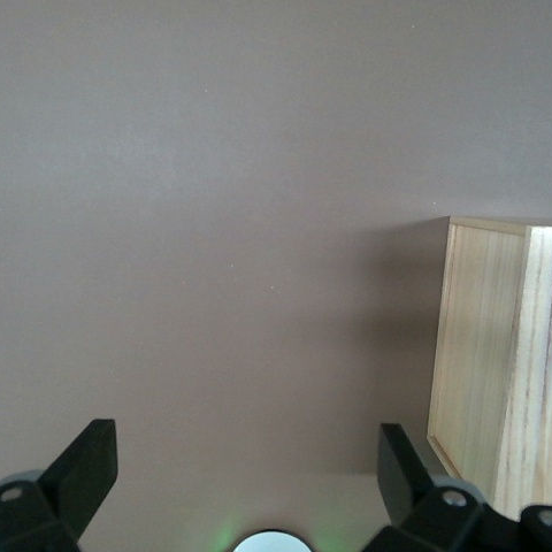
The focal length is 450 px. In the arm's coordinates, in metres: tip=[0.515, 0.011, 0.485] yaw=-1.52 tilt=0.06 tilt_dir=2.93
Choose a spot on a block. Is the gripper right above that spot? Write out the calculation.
Block: pixel (534, 416)
Spot straight below the gripper: (274, 275)
Error right in the image ≈ 0.272 m
Error up in the image ≈ -0.127 m
Image right, in the arm's axes = (cos(yaw), sin(yaw)) = (cos(-1.52), sin(-1.52)) = (0.051, -0.999)
Image up, in the arm's axes = (-sin(yaw), cos(yaw)) = (0.999, 0.051)
Move = error right * image right + error up * image up = 0.272 * (0.051, -0.999) + (-0.127) * (0.999, 0.051) = (-0.113, -0.278) m
New position = tip + move = (0.515, 0.011) + (-0.113, -0.278) = (0.402, -0.267) m
Length of the move = sqrt((-0.113)^2 + (-0.278)^2) = 0.300 m
Lined up (within 0.02 m)? 0.300 >= 0.02, so no
